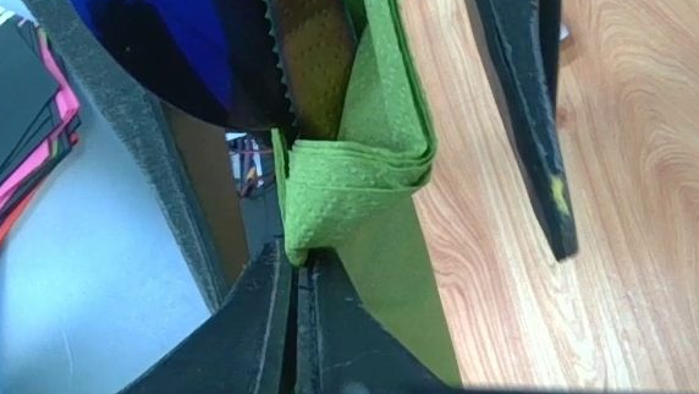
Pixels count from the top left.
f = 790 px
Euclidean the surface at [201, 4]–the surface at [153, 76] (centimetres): 1.5
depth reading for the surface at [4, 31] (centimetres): 94.4
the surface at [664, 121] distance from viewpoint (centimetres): 49.6
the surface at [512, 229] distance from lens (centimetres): 52.7
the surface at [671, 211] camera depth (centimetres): 47.7
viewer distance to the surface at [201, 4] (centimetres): 11.9
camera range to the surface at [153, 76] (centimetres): 12.6
